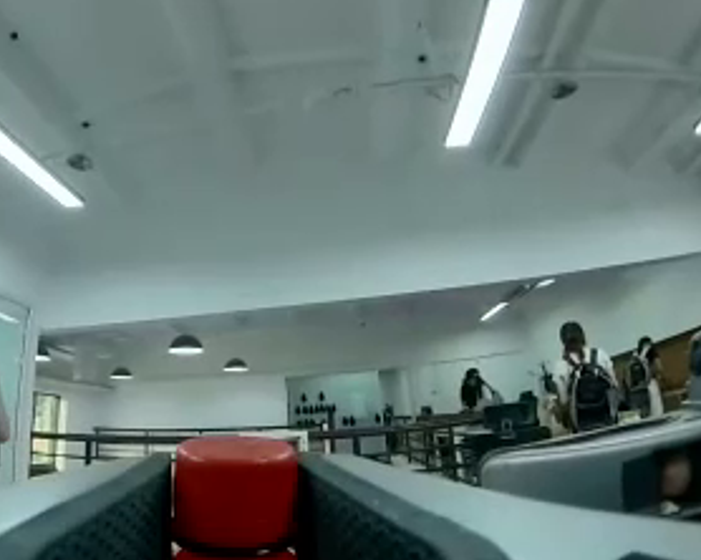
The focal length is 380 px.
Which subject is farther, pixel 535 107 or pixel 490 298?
pixel 490 298

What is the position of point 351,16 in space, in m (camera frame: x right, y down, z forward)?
(0.114, -1.947, 2.575)

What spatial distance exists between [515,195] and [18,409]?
5660mm

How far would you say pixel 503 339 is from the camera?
5991 millimetres

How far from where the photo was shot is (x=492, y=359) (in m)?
5.88

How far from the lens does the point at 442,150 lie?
4155 mm

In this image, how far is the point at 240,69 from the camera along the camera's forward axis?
2770mm

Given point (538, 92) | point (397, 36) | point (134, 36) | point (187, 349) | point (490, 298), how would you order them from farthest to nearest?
point (490, 298), point (187, 349), point (538, 92), point (397, 36), point (134, 36)

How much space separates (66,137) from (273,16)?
2.04m

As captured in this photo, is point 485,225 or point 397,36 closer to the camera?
point 397,36

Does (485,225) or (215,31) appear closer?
(215,31)

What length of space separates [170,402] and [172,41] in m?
4.51

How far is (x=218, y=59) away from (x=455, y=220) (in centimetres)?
265.3

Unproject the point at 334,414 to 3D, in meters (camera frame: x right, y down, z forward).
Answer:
(-0.169, 1.857, 5.189)

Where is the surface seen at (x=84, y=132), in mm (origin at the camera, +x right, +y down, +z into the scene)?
(-2378, -1422, 2803)

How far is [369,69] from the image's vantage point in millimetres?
3060

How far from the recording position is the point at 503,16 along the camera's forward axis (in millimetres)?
1803

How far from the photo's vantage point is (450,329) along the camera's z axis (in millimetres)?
5897

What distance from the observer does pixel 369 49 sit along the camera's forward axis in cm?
288.3

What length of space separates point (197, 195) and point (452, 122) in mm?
2686

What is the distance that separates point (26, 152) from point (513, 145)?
440.4 centimetres

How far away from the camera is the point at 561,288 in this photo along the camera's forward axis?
6.21 metres

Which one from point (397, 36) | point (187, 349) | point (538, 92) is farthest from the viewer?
point (187, 349)
